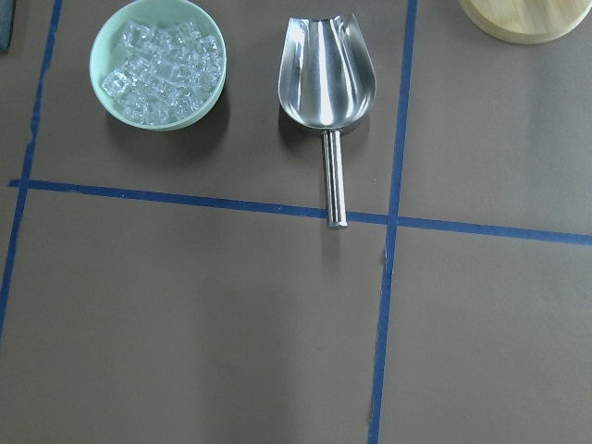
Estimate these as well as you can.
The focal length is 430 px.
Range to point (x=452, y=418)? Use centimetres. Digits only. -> 42.1
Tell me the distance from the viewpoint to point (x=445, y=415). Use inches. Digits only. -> 16.6
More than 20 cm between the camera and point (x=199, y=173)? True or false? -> True.
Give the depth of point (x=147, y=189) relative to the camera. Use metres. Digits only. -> 0.460
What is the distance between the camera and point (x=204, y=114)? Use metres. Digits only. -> 0.422
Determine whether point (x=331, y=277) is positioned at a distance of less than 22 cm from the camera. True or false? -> False.
